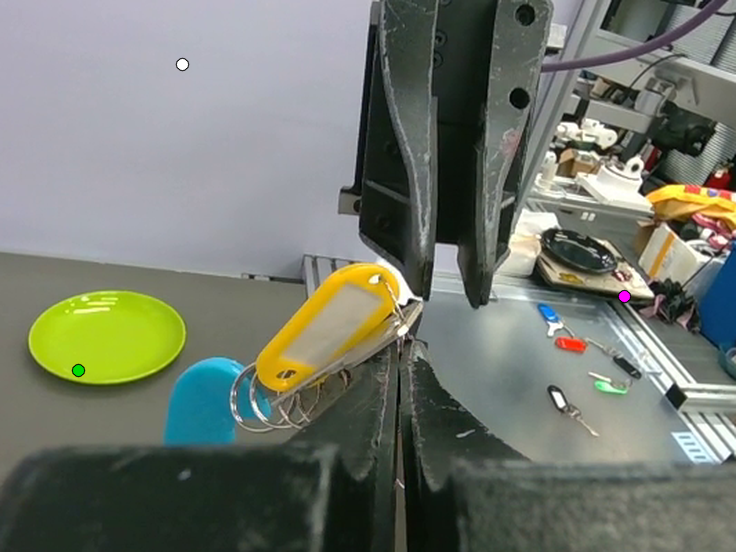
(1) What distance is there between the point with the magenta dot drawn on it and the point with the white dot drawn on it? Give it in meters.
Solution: About 0.794m
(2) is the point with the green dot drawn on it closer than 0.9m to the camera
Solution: Yes
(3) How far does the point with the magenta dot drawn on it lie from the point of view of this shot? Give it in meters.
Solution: About 0.943m
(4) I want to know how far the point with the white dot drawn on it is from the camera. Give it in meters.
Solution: About 0.654m
